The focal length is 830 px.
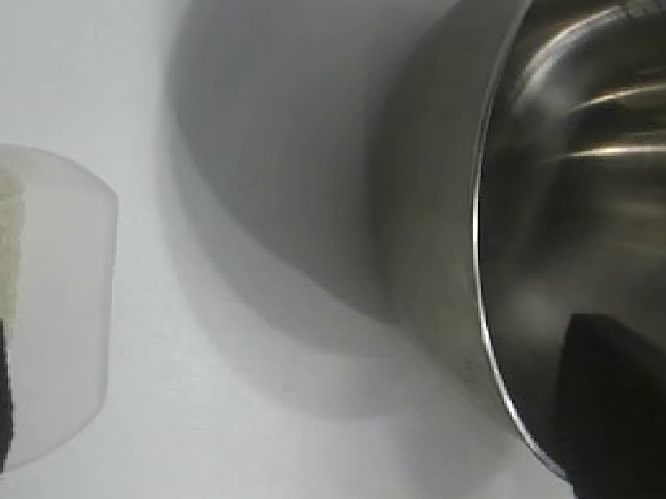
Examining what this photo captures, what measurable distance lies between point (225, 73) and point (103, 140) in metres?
0.056

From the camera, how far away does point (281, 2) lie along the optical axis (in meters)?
0.323

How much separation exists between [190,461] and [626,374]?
0.246 m

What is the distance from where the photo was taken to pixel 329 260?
0.350 metres

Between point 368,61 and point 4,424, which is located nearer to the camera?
point 4,424

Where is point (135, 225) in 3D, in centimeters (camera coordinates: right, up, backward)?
(-7.1, 0.9, -29.5)

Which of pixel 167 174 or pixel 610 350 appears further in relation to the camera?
pixel 167 174

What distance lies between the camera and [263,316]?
33.5 cm

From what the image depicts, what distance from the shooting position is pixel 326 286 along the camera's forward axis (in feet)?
1.153

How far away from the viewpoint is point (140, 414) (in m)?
0.307

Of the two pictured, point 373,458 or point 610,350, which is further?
point 373,458

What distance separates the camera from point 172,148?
30.1cm

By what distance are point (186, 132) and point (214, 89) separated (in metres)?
0.020

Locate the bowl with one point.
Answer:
[602,170]

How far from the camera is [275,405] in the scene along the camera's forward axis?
0.341 m

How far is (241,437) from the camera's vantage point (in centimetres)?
33.4

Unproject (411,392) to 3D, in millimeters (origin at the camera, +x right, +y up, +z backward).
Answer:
(36, -65, -390)

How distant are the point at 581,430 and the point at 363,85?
0.845 ft
